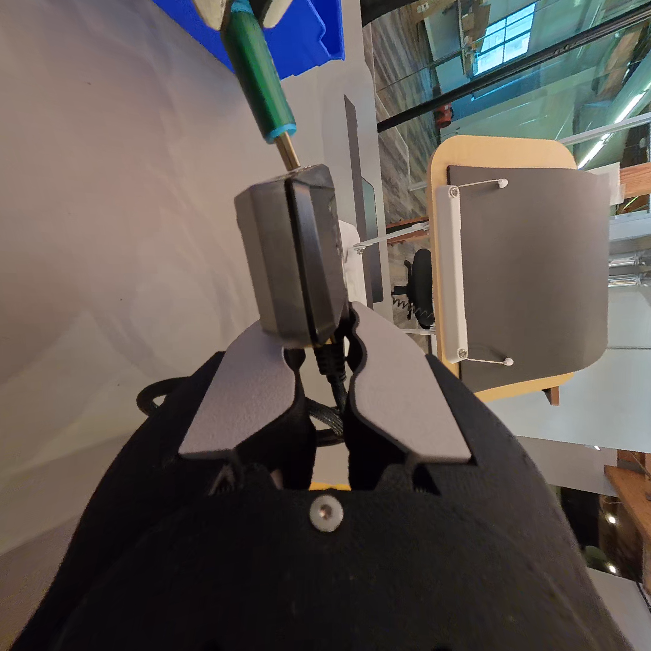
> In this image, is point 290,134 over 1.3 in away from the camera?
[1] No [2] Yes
[2] Yes
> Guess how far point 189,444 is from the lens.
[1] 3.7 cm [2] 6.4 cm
[2] 6.4 cm
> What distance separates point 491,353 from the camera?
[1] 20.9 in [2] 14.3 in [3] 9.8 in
[2] 14.3 in
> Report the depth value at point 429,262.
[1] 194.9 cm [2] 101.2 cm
[1] 194.9 cm
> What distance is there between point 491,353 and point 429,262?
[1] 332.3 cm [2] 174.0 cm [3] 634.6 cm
[2] 174.0 cm
